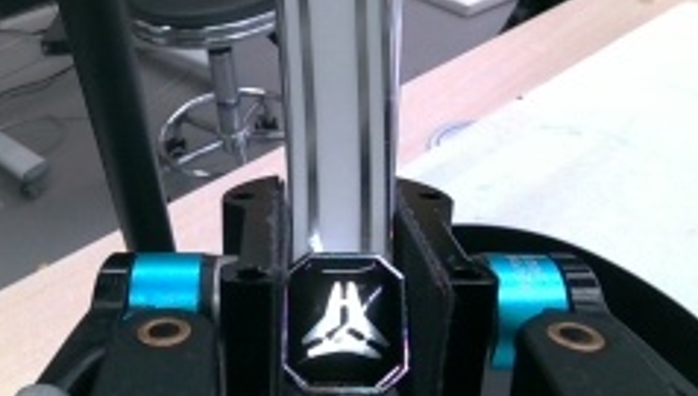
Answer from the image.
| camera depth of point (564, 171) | 0.341 meters |
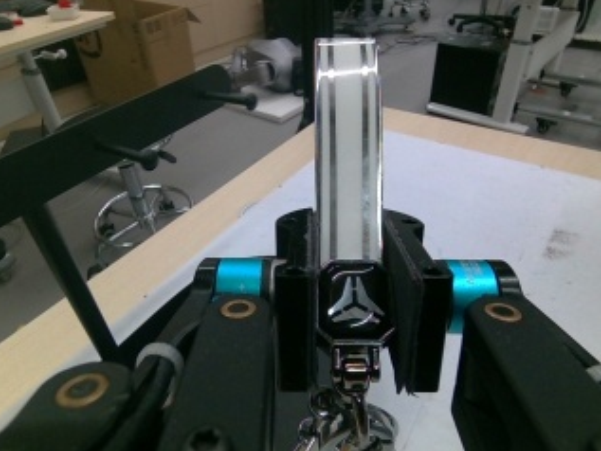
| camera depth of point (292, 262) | 0.081 meters |
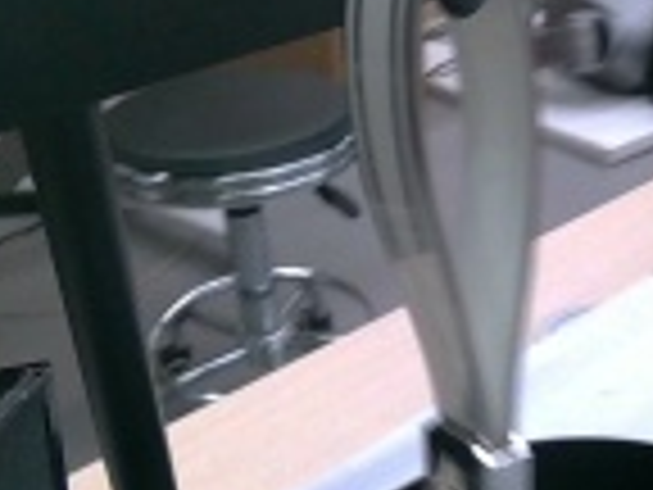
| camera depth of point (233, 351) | 1.387 meters |
